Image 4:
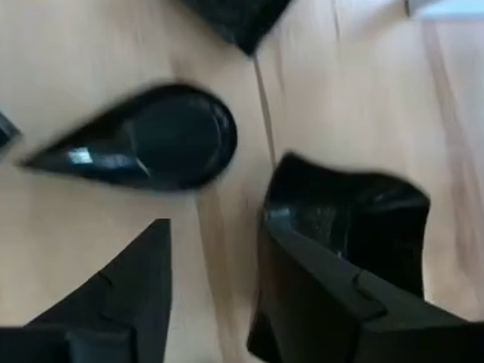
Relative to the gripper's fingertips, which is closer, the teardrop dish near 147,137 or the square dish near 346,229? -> The teardrop dish.
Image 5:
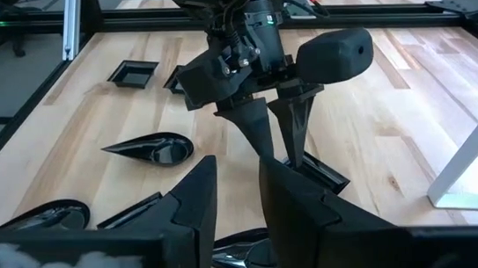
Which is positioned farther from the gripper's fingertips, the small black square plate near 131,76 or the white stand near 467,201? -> The small black square plate.
